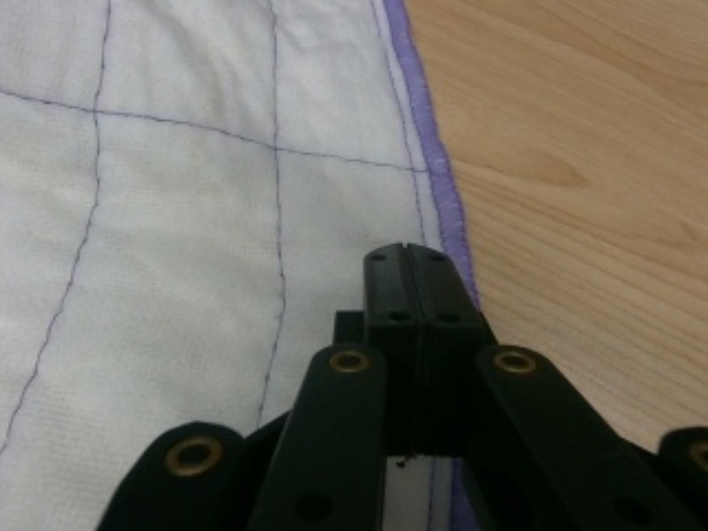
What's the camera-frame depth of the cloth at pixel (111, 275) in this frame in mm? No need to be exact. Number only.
113

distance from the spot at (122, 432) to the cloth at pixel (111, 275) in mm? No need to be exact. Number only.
36

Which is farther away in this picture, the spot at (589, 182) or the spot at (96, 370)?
spot at (589, 182)

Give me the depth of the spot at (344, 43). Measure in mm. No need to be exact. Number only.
153

